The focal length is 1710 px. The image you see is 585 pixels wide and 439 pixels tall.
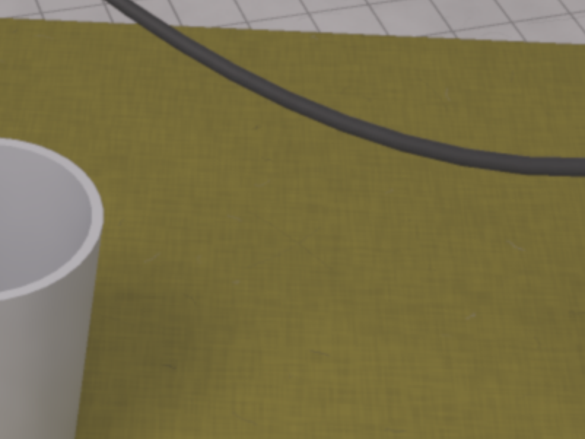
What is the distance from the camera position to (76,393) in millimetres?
512

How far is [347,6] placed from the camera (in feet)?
2.468

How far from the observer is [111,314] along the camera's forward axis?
0.596 meters

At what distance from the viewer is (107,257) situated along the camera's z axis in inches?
24.32

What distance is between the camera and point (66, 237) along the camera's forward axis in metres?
0.506

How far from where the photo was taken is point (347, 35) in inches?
28.83

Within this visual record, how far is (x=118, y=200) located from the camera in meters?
0.642

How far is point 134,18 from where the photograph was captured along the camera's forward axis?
534 millimetres
